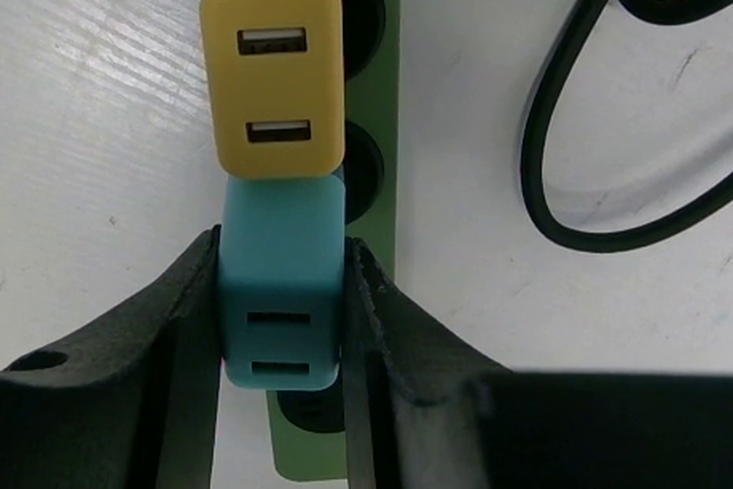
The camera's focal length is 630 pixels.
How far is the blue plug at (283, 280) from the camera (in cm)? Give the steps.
True size: about 2.5 cm
Endpoints: (217, 279), (341, 281)
Size in pixels = sqrt((341 - 217)^2 + (281 - 279)^2) = 124 px
Depth = focal length * true size / size in pixels = 630 * 2.5 / 124 = 12.7 cm
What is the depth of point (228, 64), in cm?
11.4
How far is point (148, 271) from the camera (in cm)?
22.8
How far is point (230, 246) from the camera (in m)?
0.127
